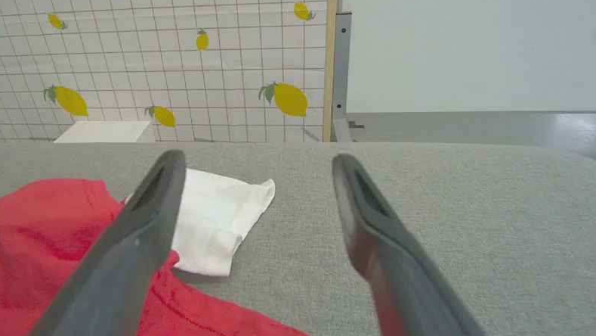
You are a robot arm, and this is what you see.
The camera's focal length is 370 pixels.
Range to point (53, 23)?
79.4 centimetres
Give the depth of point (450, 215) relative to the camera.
33.2 centimetres
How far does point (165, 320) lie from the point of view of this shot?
22.9 centimetres
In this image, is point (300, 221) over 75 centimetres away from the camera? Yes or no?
No
